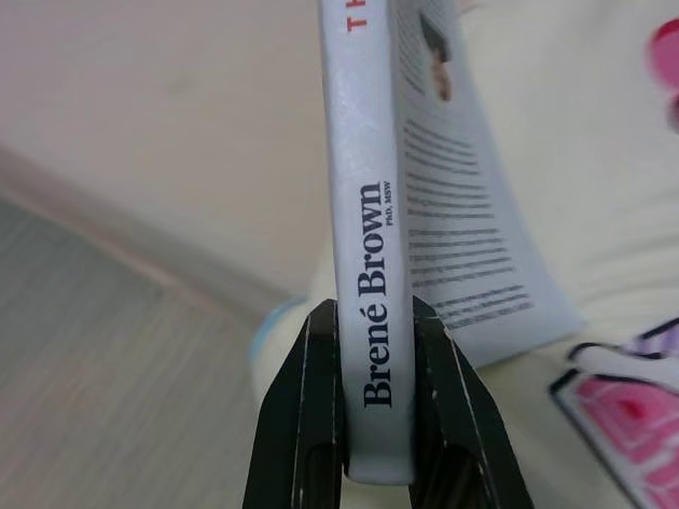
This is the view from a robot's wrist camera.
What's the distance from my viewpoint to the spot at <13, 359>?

Around 89.9 cm.

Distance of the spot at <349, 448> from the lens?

Around 7.3 cm.

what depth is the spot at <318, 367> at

Around 7.5 cm.

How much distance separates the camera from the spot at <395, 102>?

Around 7.6 cm.

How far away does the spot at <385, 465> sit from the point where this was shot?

Around 7.2 cm.

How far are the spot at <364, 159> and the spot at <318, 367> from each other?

Around 3.6 cm.

